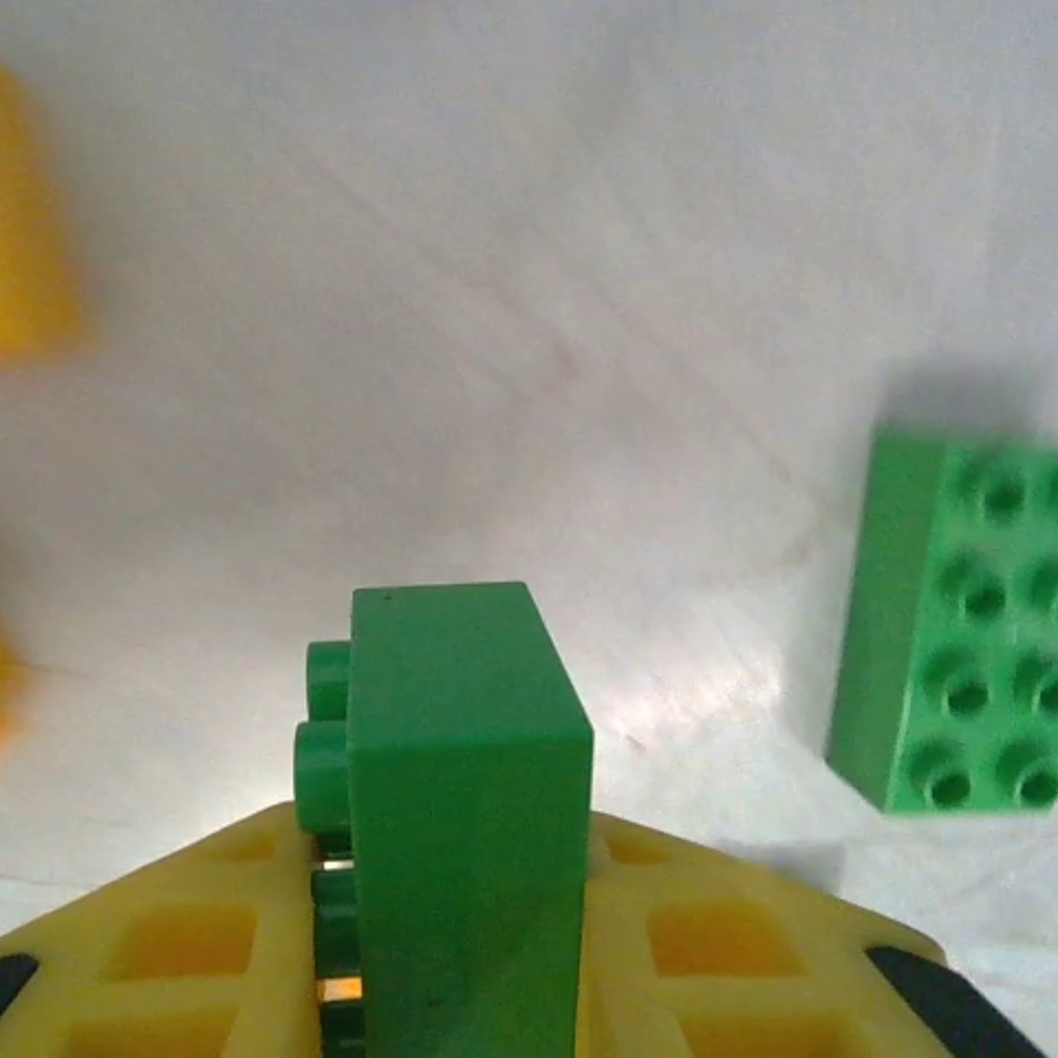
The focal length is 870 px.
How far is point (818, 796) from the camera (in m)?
0.16
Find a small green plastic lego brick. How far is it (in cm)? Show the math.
Location: (984, 538)
Edge pixels: (946, 811), (1003, 438)
Span in pixels = sqrt((1003 - 946)**2 + (811 - 438)**2) = 377 px
Physical span ~ 6.1 cm
Distance = focal length * physical span / span in pixels = 870 * 6.1 / 377 = 14.1 cm
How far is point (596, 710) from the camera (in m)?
0.15
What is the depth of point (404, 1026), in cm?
7.0
